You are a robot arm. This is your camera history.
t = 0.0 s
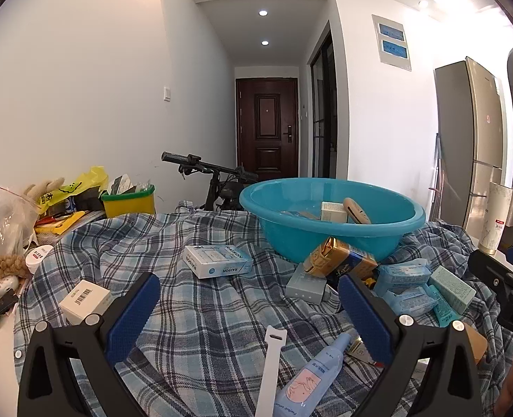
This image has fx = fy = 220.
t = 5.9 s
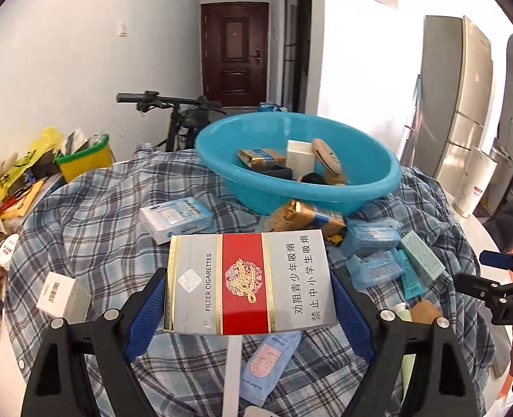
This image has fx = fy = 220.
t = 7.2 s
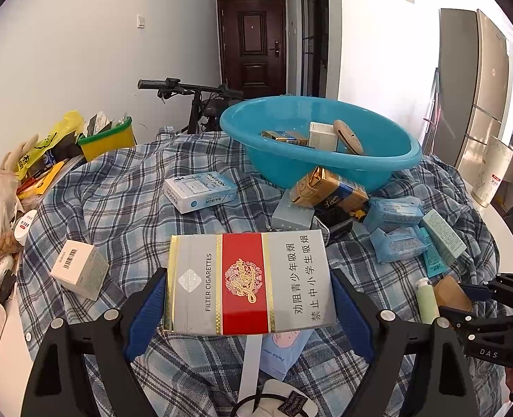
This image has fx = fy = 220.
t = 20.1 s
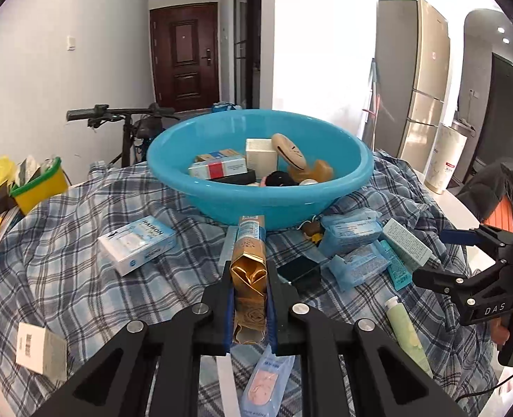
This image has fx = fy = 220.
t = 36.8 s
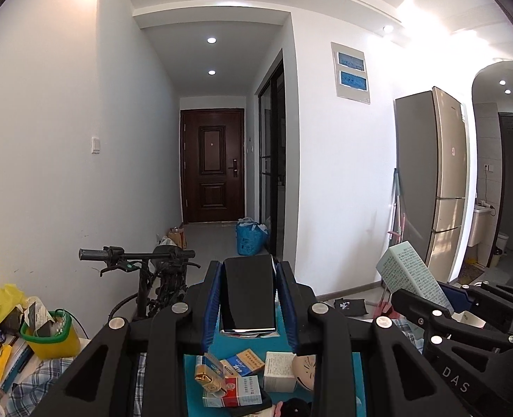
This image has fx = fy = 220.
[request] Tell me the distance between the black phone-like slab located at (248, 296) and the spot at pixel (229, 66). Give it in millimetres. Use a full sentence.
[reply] The real-world distance between the black phone-like slab located at (248, 296) and the spot at pixel (229, 66) is approximately 3028 mm.
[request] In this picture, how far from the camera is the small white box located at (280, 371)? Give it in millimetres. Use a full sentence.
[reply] In this image, the depth of the small white box located at (280, 371) is roughly 278 mm.
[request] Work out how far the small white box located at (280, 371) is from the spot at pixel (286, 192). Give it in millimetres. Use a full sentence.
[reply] The distance from the small white box located at (280, 371) to the spot at pixel (286, 192) is 1514 mm.
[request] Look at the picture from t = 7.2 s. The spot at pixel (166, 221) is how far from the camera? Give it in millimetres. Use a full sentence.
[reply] Relative to the camera, the spot at pixel (166, 221) sits at a depth of 245 mm.
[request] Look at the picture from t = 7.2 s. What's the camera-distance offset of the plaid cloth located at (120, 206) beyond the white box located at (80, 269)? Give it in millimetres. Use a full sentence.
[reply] Relative to the white box located at (80, 269), the plaid cloth located at (120, 206) is further back by 134 mm.
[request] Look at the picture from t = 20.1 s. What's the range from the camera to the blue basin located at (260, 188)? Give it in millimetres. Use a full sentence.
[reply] The blue basin located at (260, 188) is at a depth of 198 mm.
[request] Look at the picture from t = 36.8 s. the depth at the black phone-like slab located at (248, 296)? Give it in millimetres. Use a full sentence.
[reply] Seen from the camera, the black phone-like slab located at (248, 296) lies at a depth of 103 mm.
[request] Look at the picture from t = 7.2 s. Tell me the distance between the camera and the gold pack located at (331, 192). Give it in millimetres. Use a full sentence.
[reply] The distance between the lens and the gold pack located at (331, 192) is 229 mm.
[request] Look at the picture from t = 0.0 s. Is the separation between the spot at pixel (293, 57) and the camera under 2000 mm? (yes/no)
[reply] No
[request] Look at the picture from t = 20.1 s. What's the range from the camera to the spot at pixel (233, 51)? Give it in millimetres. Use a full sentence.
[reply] The camera sees the spot at pixel (233, 51) at a depth of 2452 mm.
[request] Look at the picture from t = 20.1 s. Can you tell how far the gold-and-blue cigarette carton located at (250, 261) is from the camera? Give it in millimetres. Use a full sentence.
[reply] The distance between the lens and the gold-and-blue cigarette carton located at (250, 261) is 100 mm.
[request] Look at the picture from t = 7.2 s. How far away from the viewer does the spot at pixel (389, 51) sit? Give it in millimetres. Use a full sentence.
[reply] From the lens, the spot at pixel (389, 51) is about 1037 mm away.
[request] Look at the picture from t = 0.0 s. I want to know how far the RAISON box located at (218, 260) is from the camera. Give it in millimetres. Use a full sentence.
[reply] The camera depth at the RAISON box located at (218, 260) is 277 mm.
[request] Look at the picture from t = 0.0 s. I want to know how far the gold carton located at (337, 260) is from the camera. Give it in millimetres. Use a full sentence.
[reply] The z-distance from the camera to the gold carton located at (337, 260) is 235 mm.
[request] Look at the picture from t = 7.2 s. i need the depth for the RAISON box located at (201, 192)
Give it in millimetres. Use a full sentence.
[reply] From the lens, the RAISON box located at (201, 192) is about 266 mm away.
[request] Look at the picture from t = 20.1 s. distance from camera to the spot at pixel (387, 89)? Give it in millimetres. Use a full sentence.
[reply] The camera depth at the spot at pixel (387, 89) is 1349 mm.
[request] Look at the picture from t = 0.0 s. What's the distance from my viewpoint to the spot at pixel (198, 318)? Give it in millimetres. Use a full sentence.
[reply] The camera is separated from the spot at pixel (198, 318) by 200 mm.
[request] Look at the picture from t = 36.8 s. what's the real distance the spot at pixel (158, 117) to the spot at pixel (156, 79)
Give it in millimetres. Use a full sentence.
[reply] The 3D distance between the spot at pixel (158, 117) and the spot at pixel (156, 79) comes to 485 mm.
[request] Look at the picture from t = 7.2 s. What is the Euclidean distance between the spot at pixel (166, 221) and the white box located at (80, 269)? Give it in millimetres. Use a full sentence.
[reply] The spot at pixel (166, 221) and the white box located at (80, 269) sit about 121 mm from each other.
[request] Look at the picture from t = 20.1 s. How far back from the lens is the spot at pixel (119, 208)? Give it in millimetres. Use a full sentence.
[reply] The spot at pixel (119, 208) appears at a camera distance of 293 mm.
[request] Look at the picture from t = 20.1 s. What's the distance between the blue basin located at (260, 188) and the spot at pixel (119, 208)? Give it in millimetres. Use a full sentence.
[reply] The distance from the blue basin located at (260, 188) to the spot at pixel (119, 208) is 241 mm.
